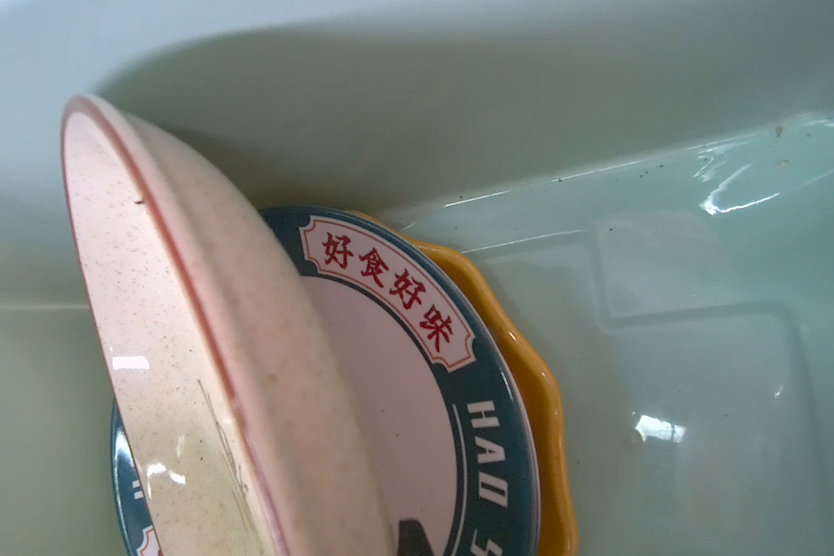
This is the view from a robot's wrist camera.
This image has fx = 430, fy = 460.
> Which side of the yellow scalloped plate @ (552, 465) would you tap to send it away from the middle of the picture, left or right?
left
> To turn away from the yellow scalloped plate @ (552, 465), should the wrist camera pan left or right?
left
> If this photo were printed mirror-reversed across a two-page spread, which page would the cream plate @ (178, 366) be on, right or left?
right
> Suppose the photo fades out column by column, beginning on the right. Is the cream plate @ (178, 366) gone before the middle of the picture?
no
